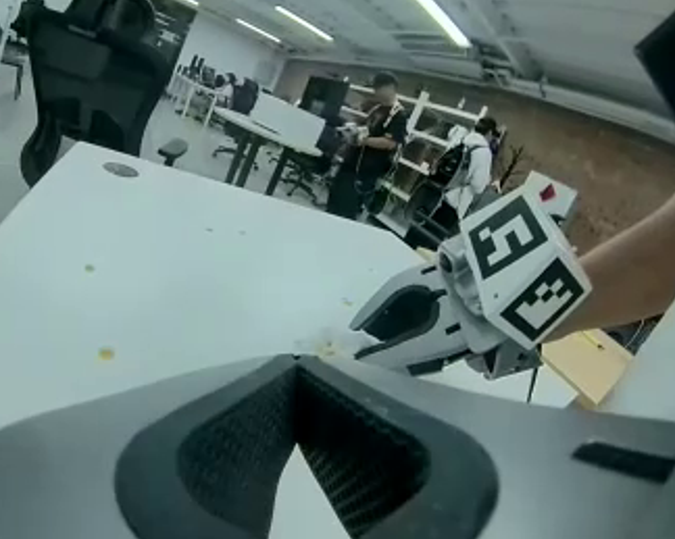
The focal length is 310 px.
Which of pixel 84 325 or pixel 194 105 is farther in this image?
pixel 194 105

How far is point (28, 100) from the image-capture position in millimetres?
2089

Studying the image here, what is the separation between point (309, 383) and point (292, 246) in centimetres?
39.9

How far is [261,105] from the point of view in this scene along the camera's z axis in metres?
2.202

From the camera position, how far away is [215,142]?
417.5 cm

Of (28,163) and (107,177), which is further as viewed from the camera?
(28,163)

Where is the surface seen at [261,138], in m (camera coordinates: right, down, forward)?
(-0.565, -0.989, 2.193)

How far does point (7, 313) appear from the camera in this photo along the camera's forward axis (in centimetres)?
14.8

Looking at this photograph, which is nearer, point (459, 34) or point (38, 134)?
point (38, 134)

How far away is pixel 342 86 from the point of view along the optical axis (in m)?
3.884

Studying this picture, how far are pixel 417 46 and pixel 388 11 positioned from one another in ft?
2.192

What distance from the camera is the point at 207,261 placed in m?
0.339

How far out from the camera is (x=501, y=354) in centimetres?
23.3

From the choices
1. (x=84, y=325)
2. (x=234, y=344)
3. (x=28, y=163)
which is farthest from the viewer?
(x=28, y=163)

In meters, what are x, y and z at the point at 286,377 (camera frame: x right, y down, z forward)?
(-0.016, 0.037, 0.106)

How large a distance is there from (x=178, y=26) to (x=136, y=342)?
590.0cm

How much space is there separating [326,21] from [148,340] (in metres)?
5.718

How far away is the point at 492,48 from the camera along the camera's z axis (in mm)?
3241

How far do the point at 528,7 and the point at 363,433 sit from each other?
12.142ft

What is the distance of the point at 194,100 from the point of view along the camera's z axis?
4.508 metres

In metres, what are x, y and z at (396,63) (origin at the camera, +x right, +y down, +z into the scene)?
(1.080, -3.326, 4.497)

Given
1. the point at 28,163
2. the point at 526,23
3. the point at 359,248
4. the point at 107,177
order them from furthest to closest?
1. the point at 526,23
2. the point at 28,163
3. the point at 359,248
4. the point at 107,177

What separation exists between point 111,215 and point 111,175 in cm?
12.5
